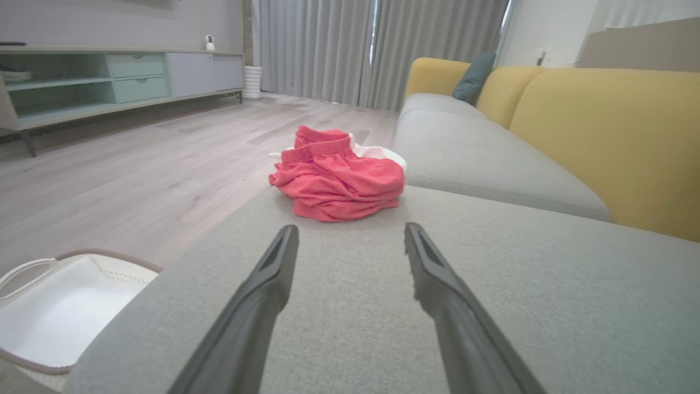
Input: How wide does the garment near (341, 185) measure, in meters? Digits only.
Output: 0.16
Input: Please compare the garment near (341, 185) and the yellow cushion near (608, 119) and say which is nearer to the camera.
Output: garment
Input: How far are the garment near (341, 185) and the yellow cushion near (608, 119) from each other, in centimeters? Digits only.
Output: 93
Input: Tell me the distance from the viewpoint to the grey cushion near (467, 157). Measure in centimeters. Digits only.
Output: 76
